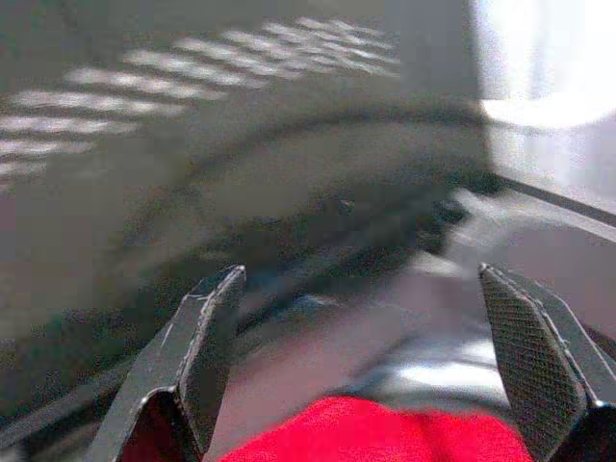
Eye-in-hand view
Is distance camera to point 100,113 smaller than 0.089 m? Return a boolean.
false
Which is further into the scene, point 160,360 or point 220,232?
point 220,232
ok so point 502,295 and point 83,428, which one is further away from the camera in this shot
point 83,428
